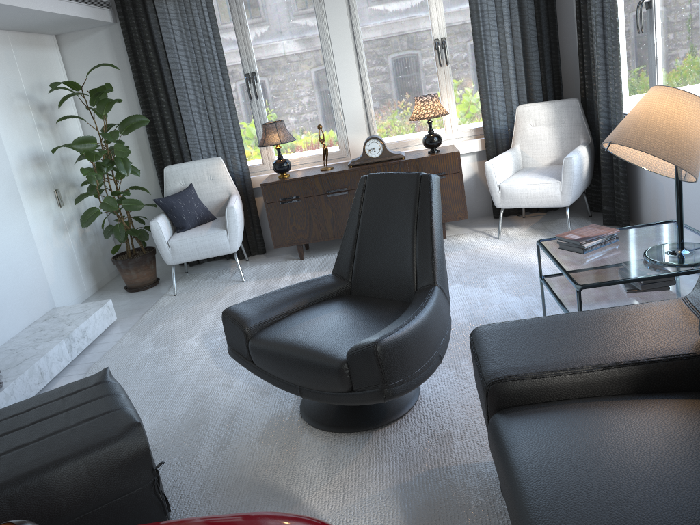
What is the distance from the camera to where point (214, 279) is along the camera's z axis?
4.33 m

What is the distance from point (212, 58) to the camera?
4391 mm

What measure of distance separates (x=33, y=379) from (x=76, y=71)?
2.62 metres

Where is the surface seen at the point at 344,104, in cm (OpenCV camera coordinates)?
(-4, -100, 455)

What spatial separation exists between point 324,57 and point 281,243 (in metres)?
1.41

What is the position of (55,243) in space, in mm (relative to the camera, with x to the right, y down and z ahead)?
(-2010, 33, 4127)

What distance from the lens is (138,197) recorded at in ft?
15.9

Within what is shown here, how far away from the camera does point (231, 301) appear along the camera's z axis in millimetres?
3801

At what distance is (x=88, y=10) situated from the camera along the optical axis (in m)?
4.07

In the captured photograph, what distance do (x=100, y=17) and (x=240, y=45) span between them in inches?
38.2

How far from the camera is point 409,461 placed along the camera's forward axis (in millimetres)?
1973

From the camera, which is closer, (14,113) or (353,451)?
(353,451)

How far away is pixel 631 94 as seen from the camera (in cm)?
379

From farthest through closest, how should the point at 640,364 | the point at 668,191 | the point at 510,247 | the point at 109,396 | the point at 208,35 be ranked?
the point at 208,35, the point at 510,247, the point at 668,191, the point at 109,396, the point at 640,364

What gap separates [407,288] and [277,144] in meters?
2.10

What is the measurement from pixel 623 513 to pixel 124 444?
1.31 metres

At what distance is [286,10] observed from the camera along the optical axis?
4414 mm

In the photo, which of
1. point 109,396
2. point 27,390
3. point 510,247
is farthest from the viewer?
point 510,247

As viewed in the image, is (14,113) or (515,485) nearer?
(515,485)

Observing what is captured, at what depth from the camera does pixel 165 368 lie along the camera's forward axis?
3.01 m

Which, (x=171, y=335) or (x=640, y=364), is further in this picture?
(x=171, y=335)

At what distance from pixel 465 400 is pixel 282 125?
2.58 m

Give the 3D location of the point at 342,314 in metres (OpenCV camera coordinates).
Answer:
(-0.03, 0.29, 2.32)
